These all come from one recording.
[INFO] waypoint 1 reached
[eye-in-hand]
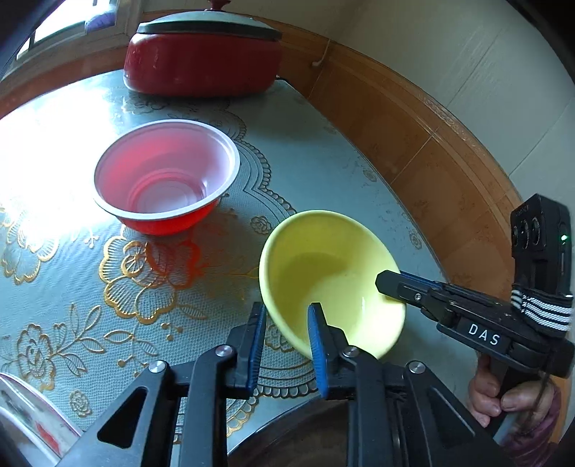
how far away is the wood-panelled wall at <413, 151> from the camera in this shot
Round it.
0.83m
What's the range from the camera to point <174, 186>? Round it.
0.18m
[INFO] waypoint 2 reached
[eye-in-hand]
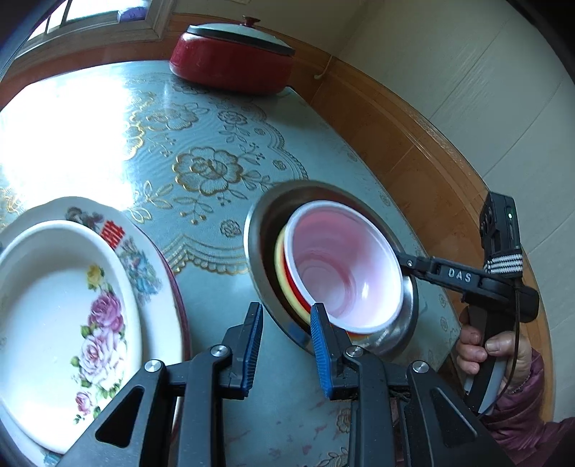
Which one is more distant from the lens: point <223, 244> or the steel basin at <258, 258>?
point <223, 244>
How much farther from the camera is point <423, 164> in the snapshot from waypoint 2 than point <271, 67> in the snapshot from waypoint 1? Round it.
0.57m
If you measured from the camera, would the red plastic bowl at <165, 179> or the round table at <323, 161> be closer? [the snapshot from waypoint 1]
the red plastic bowl
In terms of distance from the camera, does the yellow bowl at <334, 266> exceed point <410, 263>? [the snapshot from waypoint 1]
nope
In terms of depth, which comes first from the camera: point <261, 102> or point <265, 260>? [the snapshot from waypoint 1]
point <265, 260>
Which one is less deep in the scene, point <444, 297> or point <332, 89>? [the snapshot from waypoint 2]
point <444, 297>
